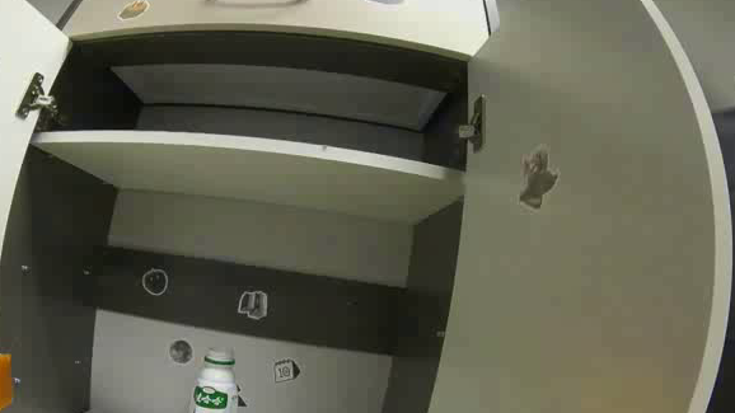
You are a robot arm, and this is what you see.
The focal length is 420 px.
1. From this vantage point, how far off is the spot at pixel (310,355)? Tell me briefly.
56.7 cm or so.
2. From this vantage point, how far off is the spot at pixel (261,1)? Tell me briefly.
40.2 cm or so.
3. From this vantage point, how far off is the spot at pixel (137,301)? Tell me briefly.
54.7 cm or so.
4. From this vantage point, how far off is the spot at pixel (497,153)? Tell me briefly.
32.4 cm or so.
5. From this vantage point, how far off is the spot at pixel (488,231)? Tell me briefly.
31.5 cm or so.
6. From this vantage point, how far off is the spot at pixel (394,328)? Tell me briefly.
59.5 cm or so.
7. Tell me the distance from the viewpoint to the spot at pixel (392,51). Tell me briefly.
Looks like 42.4 cm.
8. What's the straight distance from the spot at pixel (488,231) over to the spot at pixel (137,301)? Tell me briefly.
It comes to 53.1 cm.
